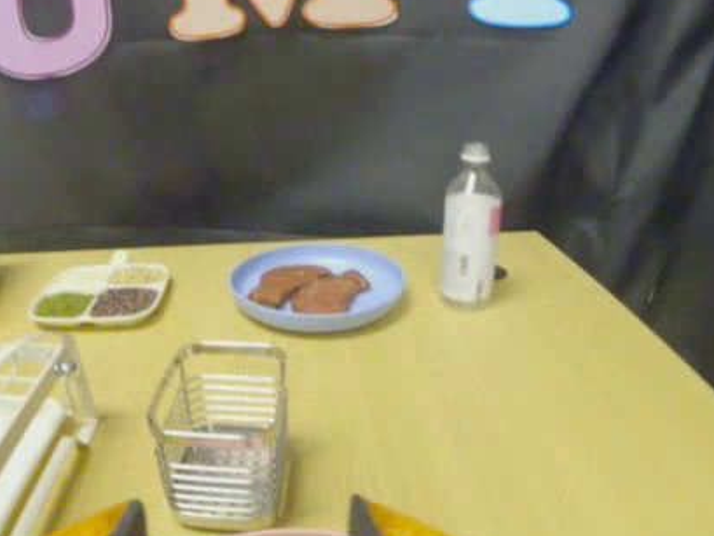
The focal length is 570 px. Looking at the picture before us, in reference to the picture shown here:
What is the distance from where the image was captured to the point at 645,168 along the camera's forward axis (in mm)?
896

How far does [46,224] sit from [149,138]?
27.3cm

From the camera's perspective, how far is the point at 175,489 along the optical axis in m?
0.330

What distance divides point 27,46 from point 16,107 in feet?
0.420

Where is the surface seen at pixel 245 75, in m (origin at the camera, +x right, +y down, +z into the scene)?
(-0.168, -0.355, 0.858)

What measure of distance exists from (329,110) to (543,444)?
0.671 m

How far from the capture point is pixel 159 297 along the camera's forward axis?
2.099ft

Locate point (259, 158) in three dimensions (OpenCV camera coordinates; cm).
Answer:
(-15.6, -20.9, 91.6)

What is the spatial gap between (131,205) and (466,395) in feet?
2.307

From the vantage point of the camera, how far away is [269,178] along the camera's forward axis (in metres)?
0.933

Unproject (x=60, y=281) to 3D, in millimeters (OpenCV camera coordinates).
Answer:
(-388, 19, 681)

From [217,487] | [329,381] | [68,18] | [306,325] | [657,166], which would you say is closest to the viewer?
[217,487]

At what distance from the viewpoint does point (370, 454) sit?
431mm

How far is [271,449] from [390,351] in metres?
0.244

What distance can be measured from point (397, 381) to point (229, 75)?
62.8cm

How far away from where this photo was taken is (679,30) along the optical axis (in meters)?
0.806

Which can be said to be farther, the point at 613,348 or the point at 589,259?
the point at 589,259

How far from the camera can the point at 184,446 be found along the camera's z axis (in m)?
0.328

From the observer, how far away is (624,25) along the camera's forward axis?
81.3 cm

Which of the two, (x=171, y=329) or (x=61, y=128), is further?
(x=61, y=128)

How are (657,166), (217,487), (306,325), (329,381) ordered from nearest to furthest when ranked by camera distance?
(217,487) → (329,381) → (306,325) → (657,166)

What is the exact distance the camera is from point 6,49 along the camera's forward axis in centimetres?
78.7

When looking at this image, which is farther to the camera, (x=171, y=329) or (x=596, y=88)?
(x=596, y=88)
